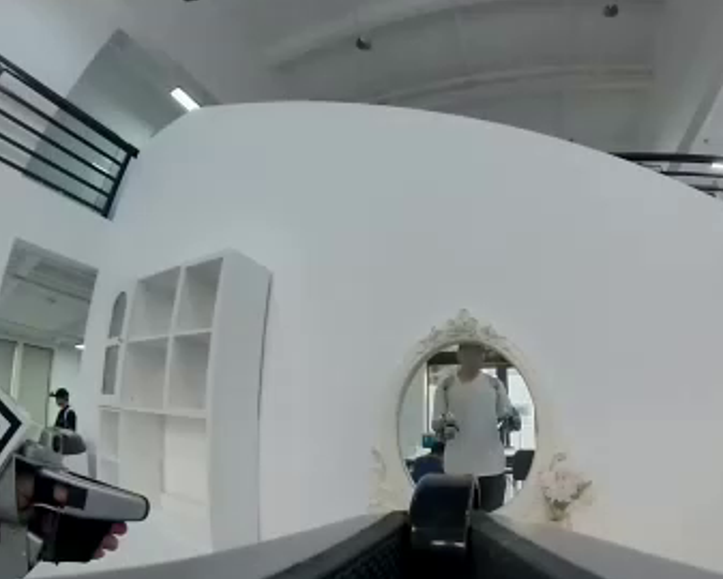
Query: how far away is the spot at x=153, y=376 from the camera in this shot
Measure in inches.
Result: 56.5 inches
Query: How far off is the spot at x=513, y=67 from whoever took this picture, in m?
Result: 3.293 meters
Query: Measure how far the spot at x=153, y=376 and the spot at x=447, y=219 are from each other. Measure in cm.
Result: 146.4 centimeters
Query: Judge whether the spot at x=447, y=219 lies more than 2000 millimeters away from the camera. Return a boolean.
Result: false
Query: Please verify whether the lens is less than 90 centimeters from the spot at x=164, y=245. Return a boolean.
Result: false
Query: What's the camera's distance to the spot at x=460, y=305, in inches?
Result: 40.1 inches
